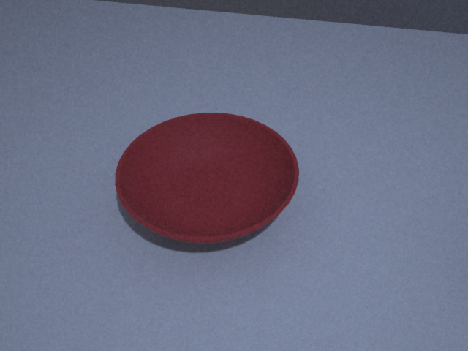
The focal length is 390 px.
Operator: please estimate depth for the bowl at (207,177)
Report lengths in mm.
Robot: 307
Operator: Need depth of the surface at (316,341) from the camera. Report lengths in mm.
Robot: 220
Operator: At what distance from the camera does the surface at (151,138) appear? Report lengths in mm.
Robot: 304
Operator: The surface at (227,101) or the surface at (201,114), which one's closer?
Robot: surface at (201,114)
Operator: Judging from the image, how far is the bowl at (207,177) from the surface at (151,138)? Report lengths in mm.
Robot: 53
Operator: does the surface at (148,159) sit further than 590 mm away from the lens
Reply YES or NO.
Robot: NO
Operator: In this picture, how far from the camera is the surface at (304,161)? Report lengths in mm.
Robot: 326
